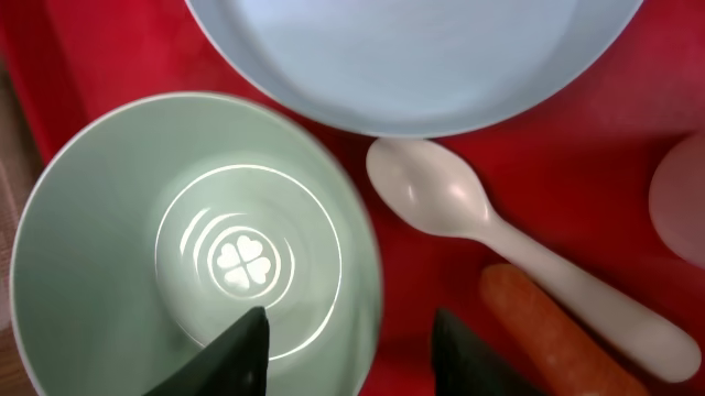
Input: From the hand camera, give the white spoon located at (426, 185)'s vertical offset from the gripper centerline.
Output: 0.6 inches up
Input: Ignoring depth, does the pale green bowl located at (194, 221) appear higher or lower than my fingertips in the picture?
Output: higher
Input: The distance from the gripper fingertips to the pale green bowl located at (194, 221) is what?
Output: 3.8 inches
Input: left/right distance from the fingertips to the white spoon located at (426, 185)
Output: 1.2 inches to the right
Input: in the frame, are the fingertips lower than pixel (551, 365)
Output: no
